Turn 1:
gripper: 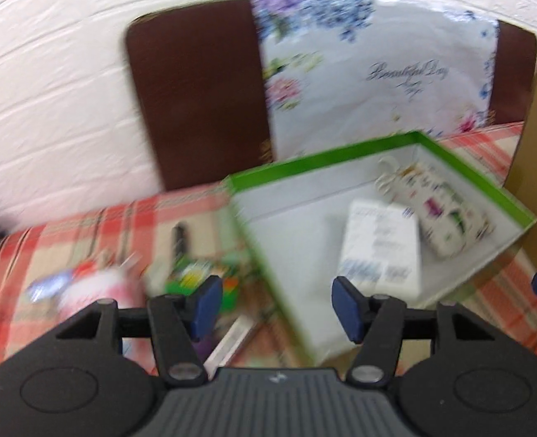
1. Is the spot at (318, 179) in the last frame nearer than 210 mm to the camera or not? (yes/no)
No
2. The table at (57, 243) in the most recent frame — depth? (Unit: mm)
359 mm
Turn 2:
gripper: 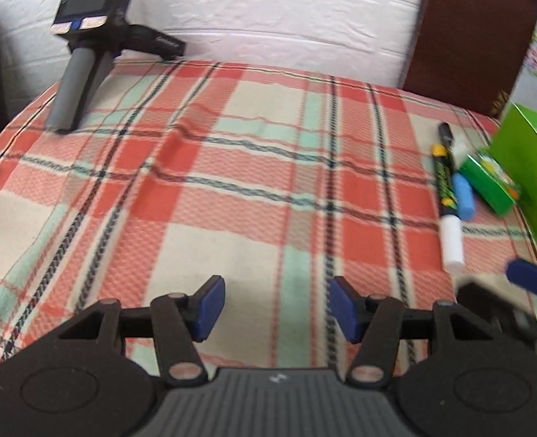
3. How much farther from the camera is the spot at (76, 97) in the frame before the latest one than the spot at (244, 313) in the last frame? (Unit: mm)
159 mm
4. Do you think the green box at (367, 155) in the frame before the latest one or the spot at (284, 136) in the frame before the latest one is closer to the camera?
The green box at (367, 155) in the frame before the latest one
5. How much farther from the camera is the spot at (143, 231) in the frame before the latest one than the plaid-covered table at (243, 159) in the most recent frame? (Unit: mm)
130 mm
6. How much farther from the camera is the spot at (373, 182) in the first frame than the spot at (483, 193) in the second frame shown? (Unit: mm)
163 mm
